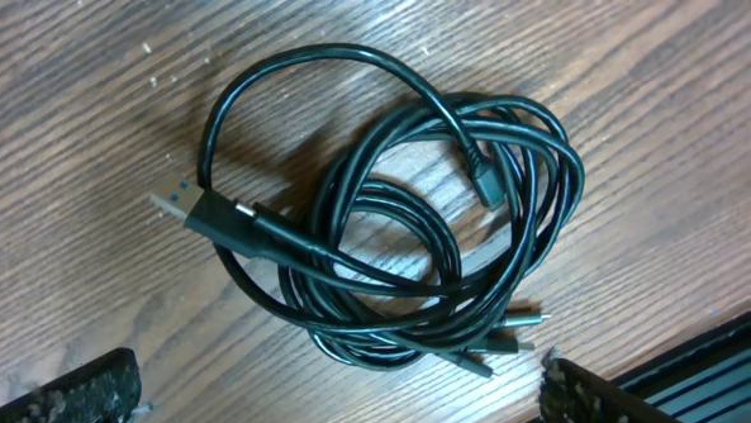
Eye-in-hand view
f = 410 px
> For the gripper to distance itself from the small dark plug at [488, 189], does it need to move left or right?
Left
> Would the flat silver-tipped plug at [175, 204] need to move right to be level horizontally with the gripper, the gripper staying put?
Yes
